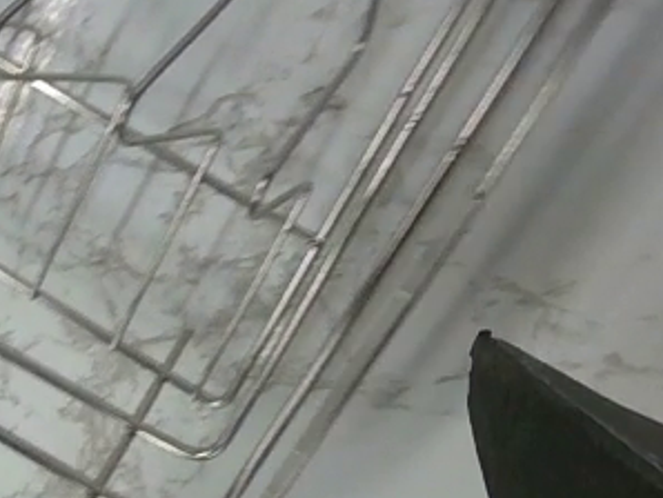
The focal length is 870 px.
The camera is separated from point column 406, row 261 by 280 mm.
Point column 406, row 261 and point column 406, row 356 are 32 mm apart.
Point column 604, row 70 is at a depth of 259 mm.
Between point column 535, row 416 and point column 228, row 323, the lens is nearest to point column 535, row 416.
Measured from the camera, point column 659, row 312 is 277 mm away.
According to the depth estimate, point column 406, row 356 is 288 mm from the camera.
